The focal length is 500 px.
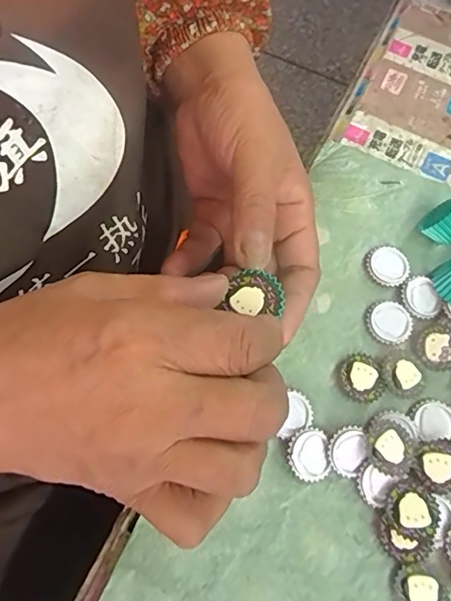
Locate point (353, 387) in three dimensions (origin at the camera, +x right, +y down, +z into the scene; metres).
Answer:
(0.076, 0.050, 0.308)

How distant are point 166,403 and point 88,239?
5.01 inches

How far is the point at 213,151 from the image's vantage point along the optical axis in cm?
27.5

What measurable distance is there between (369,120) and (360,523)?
0.271m

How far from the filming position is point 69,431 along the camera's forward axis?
189mm

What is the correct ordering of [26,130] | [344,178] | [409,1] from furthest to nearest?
1. [409,1]
2. [344,178]
3. [26,130]

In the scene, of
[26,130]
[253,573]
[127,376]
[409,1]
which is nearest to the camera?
[127,376]

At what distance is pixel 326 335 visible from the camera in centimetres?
32.4

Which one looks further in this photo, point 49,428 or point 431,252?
point 431,252

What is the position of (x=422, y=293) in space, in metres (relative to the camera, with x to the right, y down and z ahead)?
(0.127, -0.006, 0.326)

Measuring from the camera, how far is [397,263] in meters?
0.331

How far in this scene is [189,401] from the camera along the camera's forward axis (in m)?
0.185

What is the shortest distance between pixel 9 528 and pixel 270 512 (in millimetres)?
193

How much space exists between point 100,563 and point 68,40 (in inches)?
10.64

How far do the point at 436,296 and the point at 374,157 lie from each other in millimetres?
110

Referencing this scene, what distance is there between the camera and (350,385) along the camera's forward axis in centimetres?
30.9

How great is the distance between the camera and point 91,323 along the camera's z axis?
0.594 ft

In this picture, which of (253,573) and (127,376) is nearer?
(127,376)

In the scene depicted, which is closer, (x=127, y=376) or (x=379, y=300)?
(x=127, y=376)

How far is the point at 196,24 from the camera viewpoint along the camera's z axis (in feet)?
0.924

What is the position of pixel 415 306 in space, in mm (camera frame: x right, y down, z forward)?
(121, 2, 324)

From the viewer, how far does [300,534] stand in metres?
0.292

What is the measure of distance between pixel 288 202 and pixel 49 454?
17.1 cm
